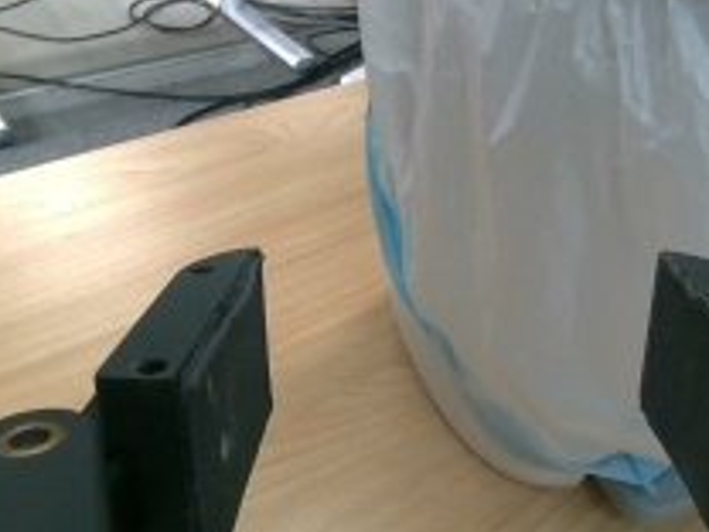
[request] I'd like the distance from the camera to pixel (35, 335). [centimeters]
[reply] 39.2 cm
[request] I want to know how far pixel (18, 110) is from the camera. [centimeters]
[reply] 170.0 cm
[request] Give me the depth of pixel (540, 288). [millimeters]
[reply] 239 mm
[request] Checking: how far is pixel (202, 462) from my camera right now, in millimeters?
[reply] 82 mm
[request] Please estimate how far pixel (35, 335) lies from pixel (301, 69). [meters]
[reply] 1.641 m
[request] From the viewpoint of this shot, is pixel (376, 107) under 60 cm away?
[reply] yep
